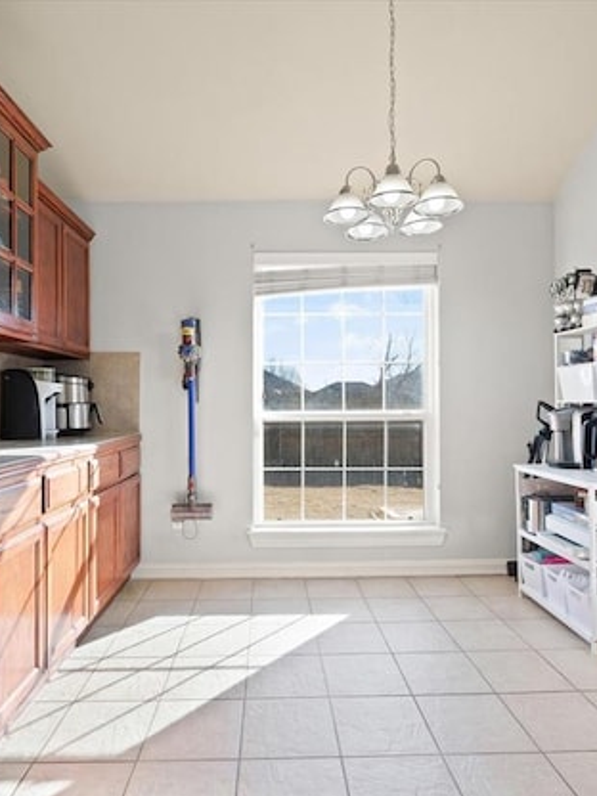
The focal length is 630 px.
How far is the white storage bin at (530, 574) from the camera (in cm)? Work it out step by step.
Edge pixels: (534, 552), (535, 596)
True size ≈ 24.1 cm
Size in pixels = √((535 - 534)² + (596 - 552)²) = 44 px
Depth = focal length · true size / size in pixels = 630 · 24.1 / 44 = 345.1 cm
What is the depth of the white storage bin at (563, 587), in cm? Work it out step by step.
Edge pixels: (564, 563), (564, 614)
True size ≈ 25.9 cm
Size in pixels = 614 - 563 = 51 px
Depth = focal length · true size / size in pixels = 630 · 25.9 / 51 = 319.9 cm
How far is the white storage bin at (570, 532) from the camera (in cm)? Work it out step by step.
Edge pixels: (545, 518), (589, 539)
True size ≈ 23.5 cm
Size in pixels = √((589 - 545)² + (539 - 518)²) = 49 px
Depth = focal length · true size / size in pixels = 630 · 23.5 / 49 = 302.1 cm
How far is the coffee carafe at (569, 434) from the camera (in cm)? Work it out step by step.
Edge pixels: (565, 405), (565, 467)
True size ≈ 33.2 cm
Size in pixels = 467 - 405 = 62 px
Depth = focal length · true size / size in pixels = 630 · 33.2 / 62 = 337.4 cm
